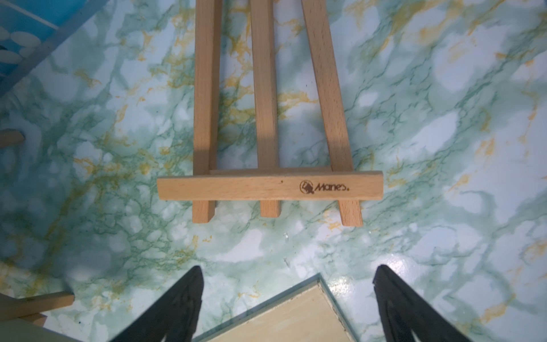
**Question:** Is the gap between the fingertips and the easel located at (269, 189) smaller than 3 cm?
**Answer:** No.

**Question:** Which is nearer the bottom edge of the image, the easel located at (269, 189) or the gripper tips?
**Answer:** The gripper tips.

